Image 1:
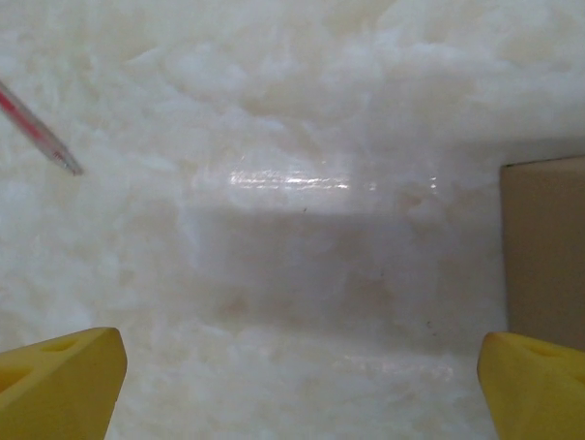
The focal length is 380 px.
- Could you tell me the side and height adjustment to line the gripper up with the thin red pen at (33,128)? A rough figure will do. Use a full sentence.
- The gripper is lined up with the thin red pen at (33,128) once it moves 16 cm to the left and 2 cm up.
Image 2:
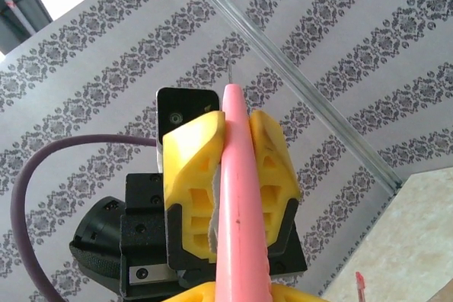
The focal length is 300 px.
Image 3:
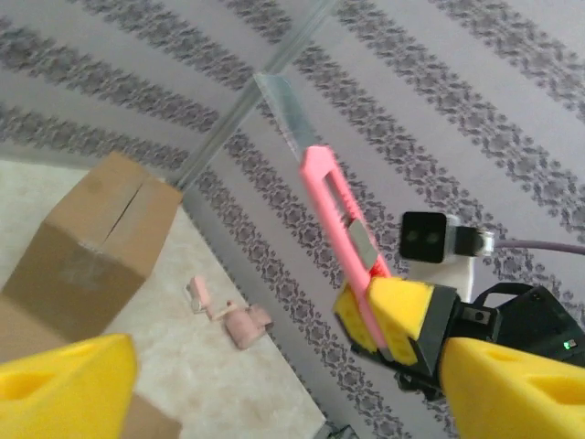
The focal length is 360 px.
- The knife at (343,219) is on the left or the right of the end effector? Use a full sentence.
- To reach the knife at (343,219), the hand has to go right.
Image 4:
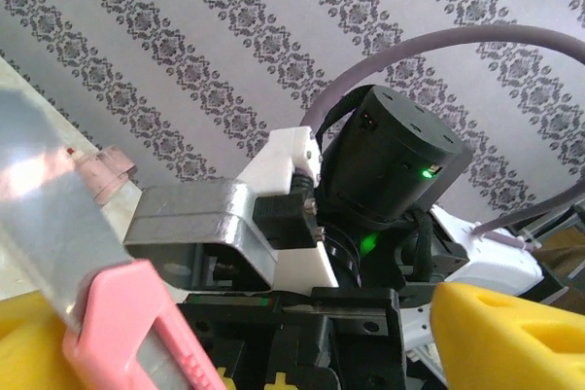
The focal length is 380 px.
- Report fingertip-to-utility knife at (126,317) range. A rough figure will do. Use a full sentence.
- The Euclidean distance from the gripper fingertips to the utility knife at (126,317) is 4 cm.
